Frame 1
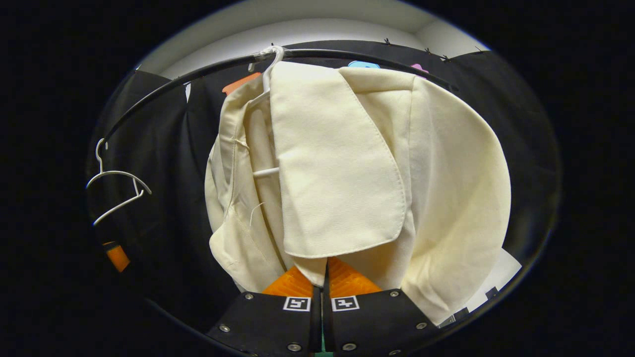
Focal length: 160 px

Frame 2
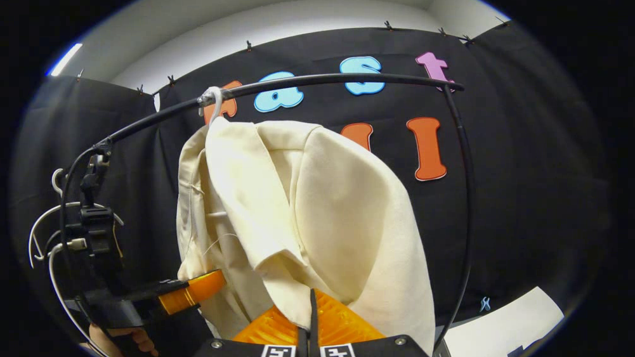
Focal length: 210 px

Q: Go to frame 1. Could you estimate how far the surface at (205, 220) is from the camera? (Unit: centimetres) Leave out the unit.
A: 78.6
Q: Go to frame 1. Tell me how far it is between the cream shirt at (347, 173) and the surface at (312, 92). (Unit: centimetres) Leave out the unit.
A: 6.6
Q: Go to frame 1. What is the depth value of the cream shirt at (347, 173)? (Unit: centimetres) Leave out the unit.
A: 8.3
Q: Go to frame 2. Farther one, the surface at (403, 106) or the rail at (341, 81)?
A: surface at (403, 106)
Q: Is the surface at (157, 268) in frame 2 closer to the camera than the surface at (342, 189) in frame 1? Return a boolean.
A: false
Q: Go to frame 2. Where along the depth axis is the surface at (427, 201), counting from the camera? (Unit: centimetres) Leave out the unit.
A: 82.6
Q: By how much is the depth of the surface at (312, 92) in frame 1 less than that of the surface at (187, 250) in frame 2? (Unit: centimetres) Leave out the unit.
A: 13.5
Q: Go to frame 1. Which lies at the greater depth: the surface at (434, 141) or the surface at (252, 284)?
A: surface at (252, 284)
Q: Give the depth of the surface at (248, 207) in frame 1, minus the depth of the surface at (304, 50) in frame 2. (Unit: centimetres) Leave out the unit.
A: -69.2
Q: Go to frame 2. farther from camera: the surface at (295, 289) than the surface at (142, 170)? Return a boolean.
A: false
